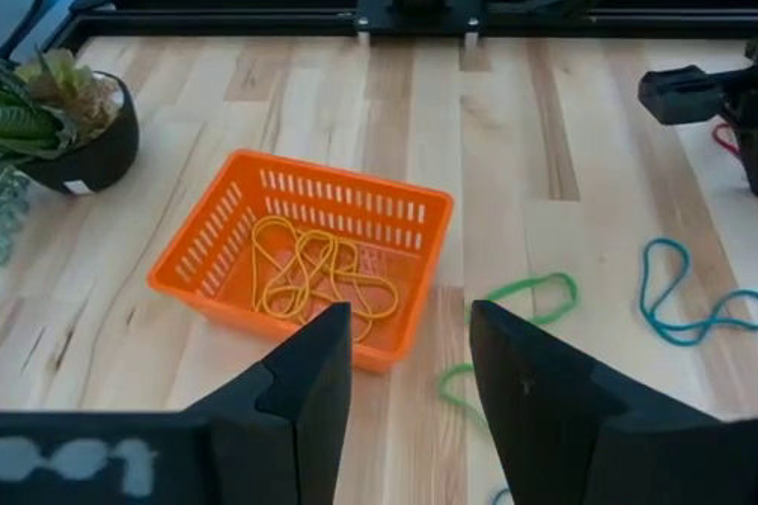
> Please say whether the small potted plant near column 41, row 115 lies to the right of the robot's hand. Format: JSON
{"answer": false}
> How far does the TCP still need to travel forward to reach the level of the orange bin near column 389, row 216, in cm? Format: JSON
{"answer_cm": 21.4}
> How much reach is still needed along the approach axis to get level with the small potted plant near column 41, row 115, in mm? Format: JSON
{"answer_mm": 235}
